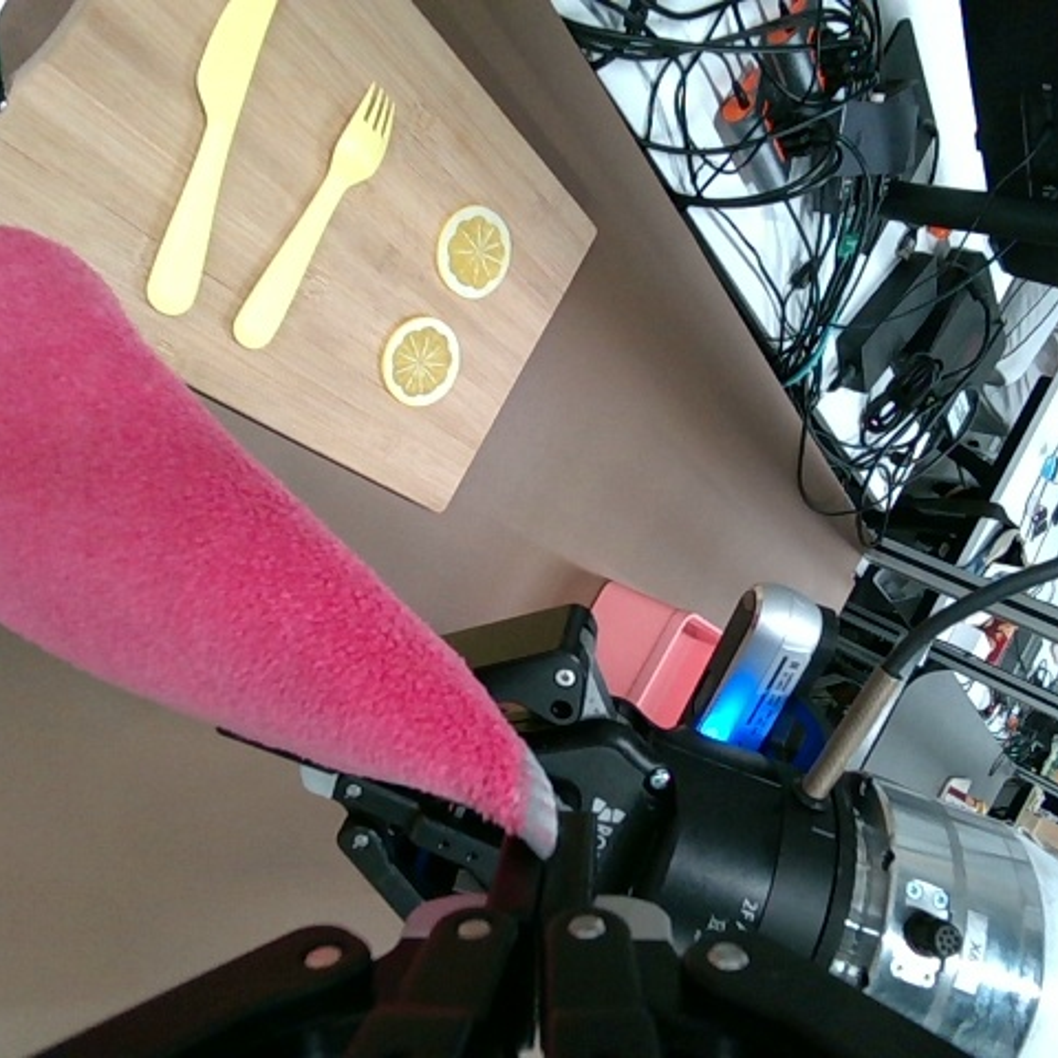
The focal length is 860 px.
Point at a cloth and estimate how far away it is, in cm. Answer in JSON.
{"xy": [159, 571], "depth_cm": 15.2}
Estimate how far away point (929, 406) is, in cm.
113.8
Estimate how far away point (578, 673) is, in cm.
23.6
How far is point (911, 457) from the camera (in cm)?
123.0
